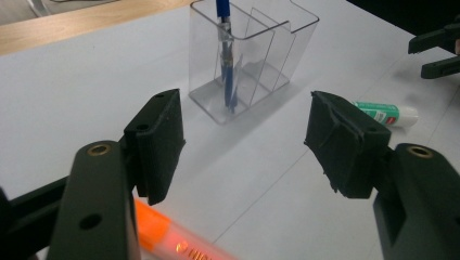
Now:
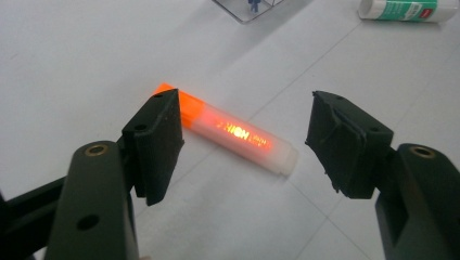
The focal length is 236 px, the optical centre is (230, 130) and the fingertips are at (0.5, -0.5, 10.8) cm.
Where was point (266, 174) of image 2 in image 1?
out of view
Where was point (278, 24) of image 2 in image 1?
[254, 125]
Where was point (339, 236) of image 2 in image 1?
out of view
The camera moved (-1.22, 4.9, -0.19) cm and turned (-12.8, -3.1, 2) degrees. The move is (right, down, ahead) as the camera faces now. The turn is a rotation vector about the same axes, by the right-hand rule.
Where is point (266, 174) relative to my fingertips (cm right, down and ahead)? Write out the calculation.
Same point in image 1: out of view, so can't triangulate
Depth by eye ≈ 17.8 cm
Right of the camera = (x - centre x) · depth / focal length = (266 - 230) · 17.8 / 236 = 2.7 cm
Down from the camera = (y - centre y) · depth / focal length = (174 - 130) · 17.8 / 236 = 3.3 cm
Offset = (right, down, depth) - fingertips = (2.7, 3.3, 17.8) - (0.5, -0.5, 10.8) = (2.2, 3.8, 7.0) cm
Between the fingers? no
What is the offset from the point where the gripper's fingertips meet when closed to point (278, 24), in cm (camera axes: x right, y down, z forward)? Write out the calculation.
Same point in image 1: (254, 125)
Lens distortion: small
Corrected for the turn = (254, 125) rotated by (12.8, 3.1, -2) degrees = (267, 70)
Shift in y = 70 - 24 = 46 px
Pixels from centre = 70 - 130 = -60 px
Depth = (focal length · move down - pixels from centre · move ahead) / shift = (236 · 4.9 - (-60) · (-0.19)) / 46 = (1156.4 - 11.4) / 46 = 1145 / 46 = 24.9 cm
Right of the camera = (x - centre x) · depth / focal length = (278 - 230) · 24.9 / 236 = 5.1 cm
Down from the camera = (y - centre y) · depth / focal length = (24 - 130) · 24.9 / 236 = -11.2 cm
Offset = (right, down, depth) - fingertips = (5.1, -11.2, 24.9) - (0.5, -0.5, 10.8) = (4.6, -10.7, 14.1) cm
Between the fingers? no
